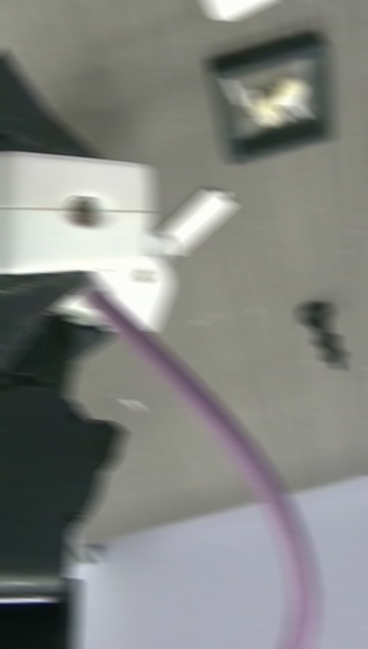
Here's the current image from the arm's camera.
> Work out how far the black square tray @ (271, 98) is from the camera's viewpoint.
358 millimetres, roughly.
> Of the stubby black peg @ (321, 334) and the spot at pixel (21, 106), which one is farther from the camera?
The stubby black peg @ (321, 334) is further.
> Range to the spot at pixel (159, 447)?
Estimated at 681 millimetres.
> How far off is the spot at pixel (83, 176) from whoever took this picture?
Maybe 99 millimetres.
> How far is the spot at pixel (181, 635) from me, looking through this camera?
Approximately 779 millimetres.
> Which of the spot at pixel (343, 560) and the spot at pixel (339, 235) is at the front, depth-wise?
The spot at pixel (339, 235).
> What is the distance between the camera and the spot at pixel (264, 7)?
323 millimetres or so.
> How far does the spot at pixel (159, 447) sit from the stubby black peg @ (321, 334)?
Somewhere around 248 millimetres.
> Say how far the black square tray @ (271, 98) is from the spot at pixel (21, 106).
About 300 millimetres, straight-line.
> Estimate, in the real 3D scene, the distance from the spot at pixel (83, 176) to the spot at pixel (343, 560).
778 millimetres or so.
